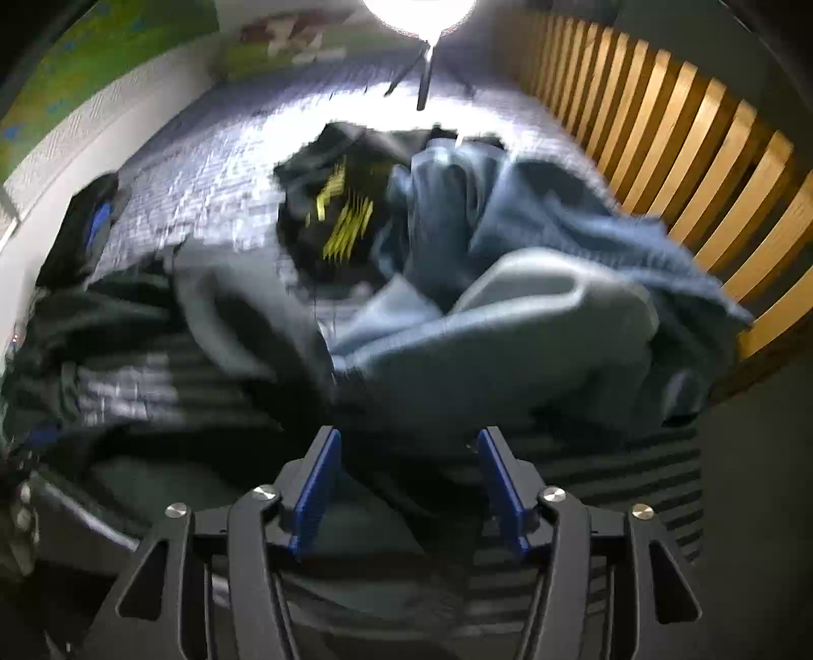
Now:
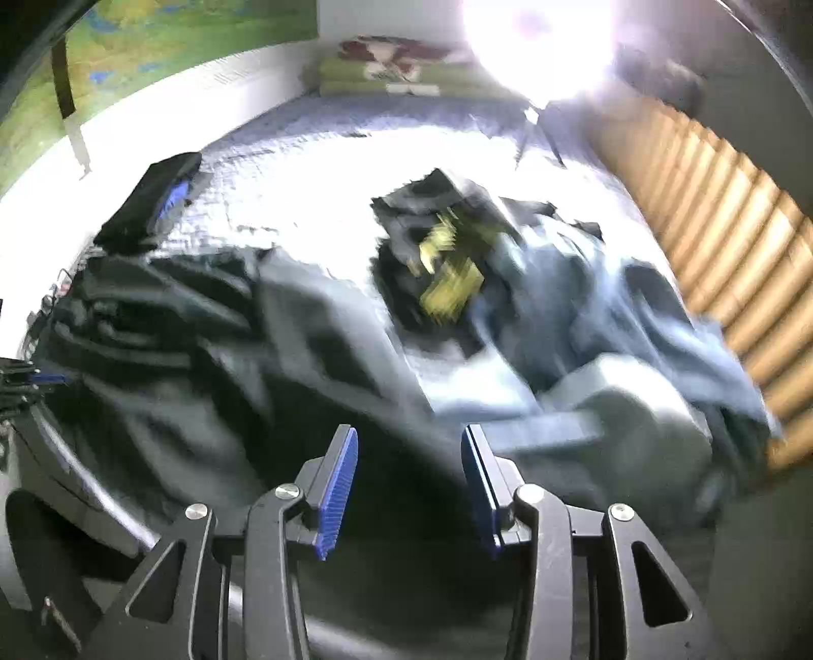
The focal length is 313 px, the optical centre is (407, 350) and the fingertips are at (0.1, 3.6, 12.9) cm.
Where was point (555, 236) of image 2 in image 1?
[442, 152]
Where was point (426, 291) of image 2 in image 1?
[328, 240]
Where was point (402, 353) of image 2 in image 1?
[309, 305]
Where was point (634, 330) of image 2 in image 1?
[540, 226]
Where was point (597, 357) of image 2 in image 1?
[500, 258]
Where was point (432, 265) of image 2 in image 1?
[324, 213]
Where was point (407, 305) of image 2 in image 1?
[313, 259]
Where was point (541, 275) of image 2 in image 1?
[425, 193]
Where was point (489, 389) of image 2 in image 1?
[388, 314]
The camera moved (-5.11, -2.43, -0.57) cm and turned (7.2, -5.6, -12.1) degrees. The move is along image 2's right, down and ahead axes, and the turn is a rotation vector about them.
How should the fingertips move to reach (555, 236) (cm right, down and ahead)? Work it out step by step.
Match in image 1: (442, 152)
Lens distortion: too large to triangulate
Estimated depth: about 24.9 cm
Right of the camera: about 13.5 cm
Down from the camera: about -10.4 cm
Offset = (right, down, depth) - fingertips = (13.5, -10.4, 24.9) - (0.1, 3.6, 12.9) = (13.4, -14.0, 12.0) cm
Would the fingertips close on that exact spot? no
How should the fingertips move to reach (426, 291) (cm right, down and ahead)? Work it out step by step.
Match in image 1: (328, 240)
Lens distortion: too large to triangulate
Estimated depth: about 31.0 cm
Right of the camera = (x - centre x) * depth / focal length = (426 - 407) * 31.0 / 313 = 1.9 cm
Down from the camera = (y - centre y) * depth / focal length = (291 - 350) * 31.0 / 313 = -5.8 cm
Offset = (right, down, depth) - fingertips = (1.9, -5.8, 31.0) - (0.1, 3.6, 12.9) = (1.8, -9.4, 18.1) cm
Would the fingertips close on that exact spot? no
